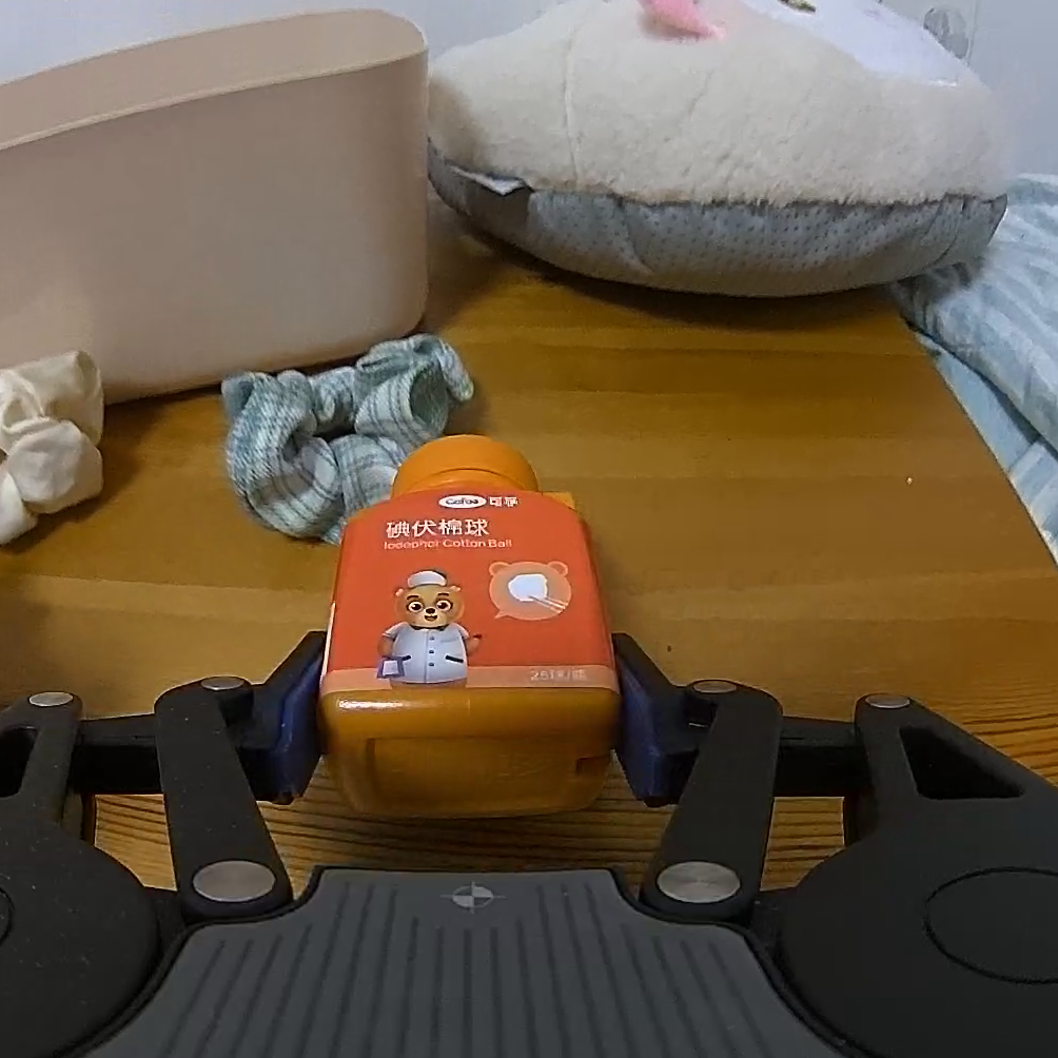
Vertical direction in the photo, the orange cotton-ball bottle to the striped blue-grey cloth at (x=318, y=448): up.
With the orange cotton-ball bottle as reference, camera depth of the striped blue-grey cloth at (x=318, y=448): farther.
To sit at the horizontal centre of the frame, the striped blue-grey cloth at (x=318, y=448) should move right.
